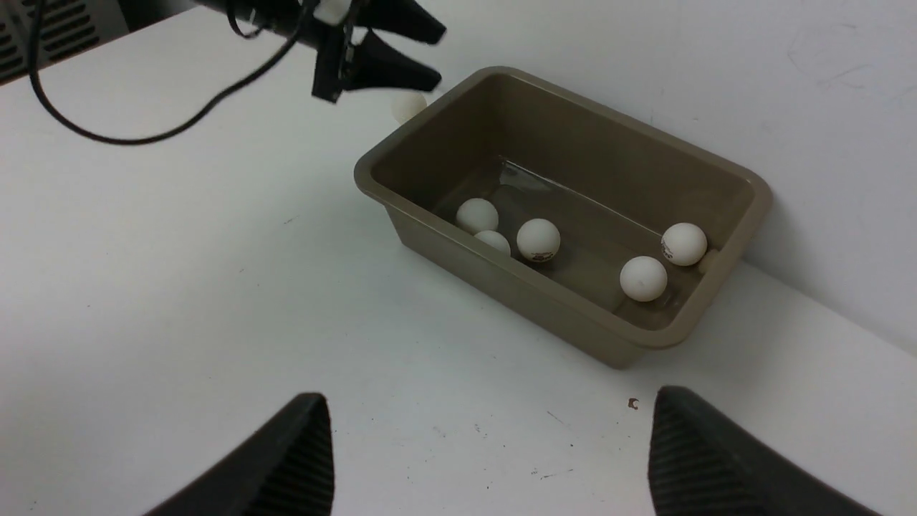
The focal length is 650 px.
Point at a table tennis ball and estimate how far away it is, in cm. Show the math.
Pixel: (645, 278)
Edges: (622, 289), (664, 268)
Span in the image = sqrt((664 - 622)^2 + (289 - 268)^2) = 47 px
Physical span ≈ 3.9 cm
Distance from the camera = focal length * physical span / span in the image = 650 * 3.9 / 47 = 53.9 cm
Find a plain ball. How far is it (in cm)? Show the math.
Pixel: (539, 235)
Edges: (516, 240), (560, 240)
Span in the image = 560 - 516 = 44 px
Physical span ≈ 4.0 cm
Distance from the camera = focal length * physical span / span in the image = 650 * 4.0 / 44 = 59.1 cm
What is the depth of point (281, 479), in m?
0.090
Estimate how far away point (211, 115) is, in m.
0.767
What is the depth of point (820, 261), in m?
0.581
